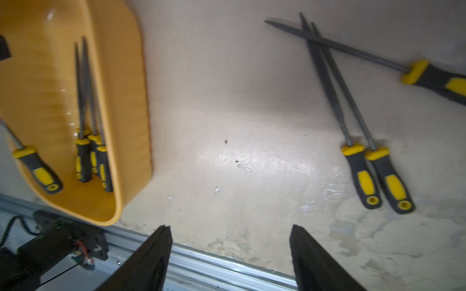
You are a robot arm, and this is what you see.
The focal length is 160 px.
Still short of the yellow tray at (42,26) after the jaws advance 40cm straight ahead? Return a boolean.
False
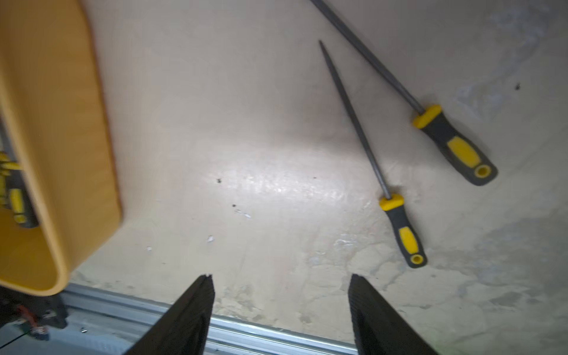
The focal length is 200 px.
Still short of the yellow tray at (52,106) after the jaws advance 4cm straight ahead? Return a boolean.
True
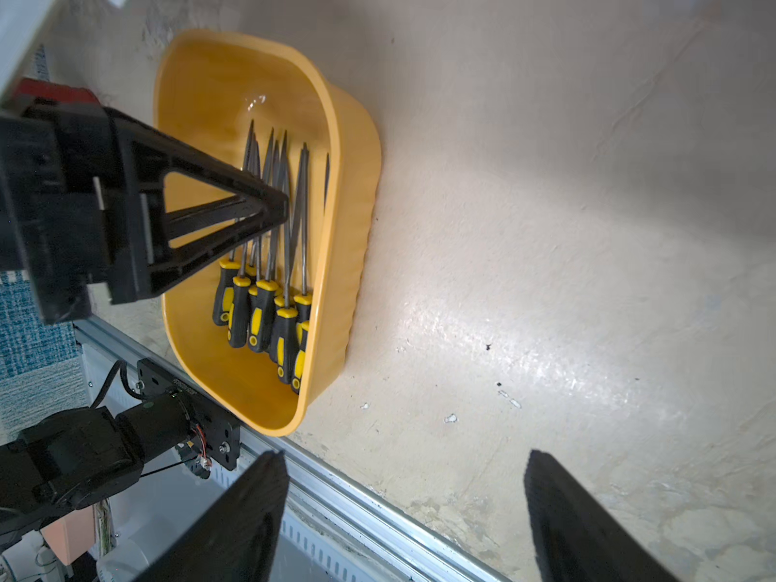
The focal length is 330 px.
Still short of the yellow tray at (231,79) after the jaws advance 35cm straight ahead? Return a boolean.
False
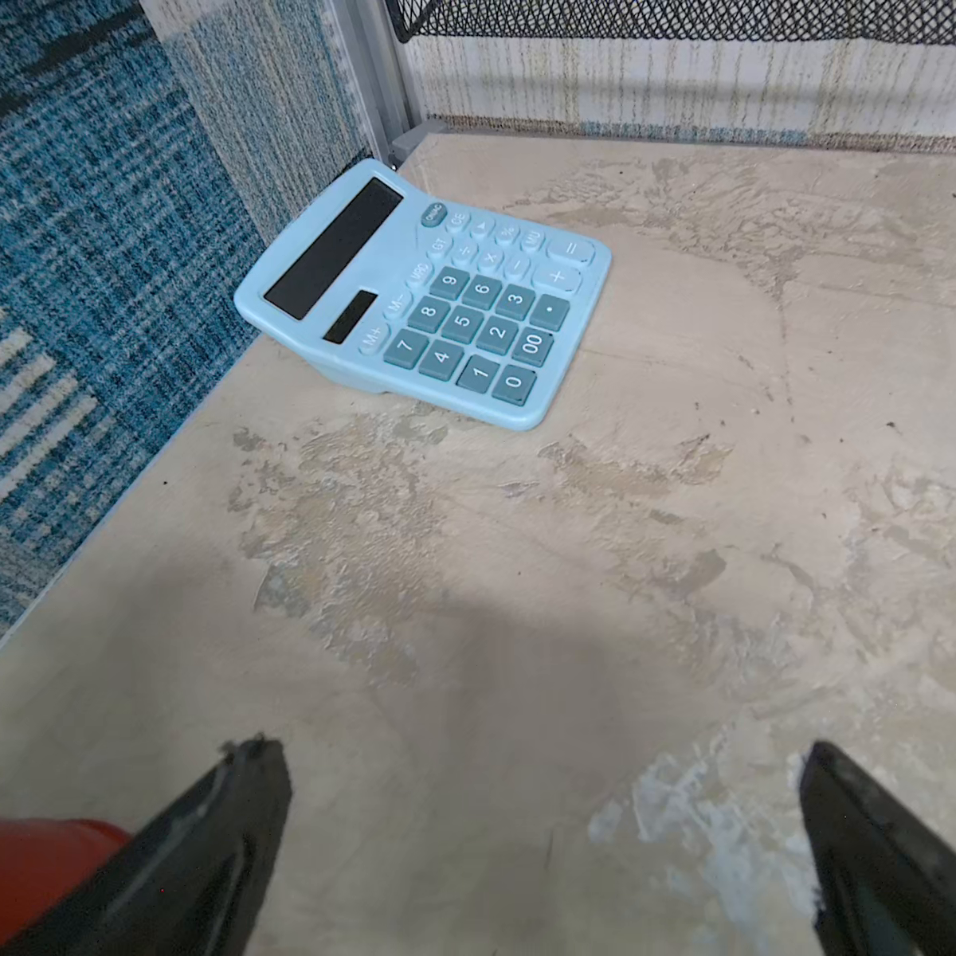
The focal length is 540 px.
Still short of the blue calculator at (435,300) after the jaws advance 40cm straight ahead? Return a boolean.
False
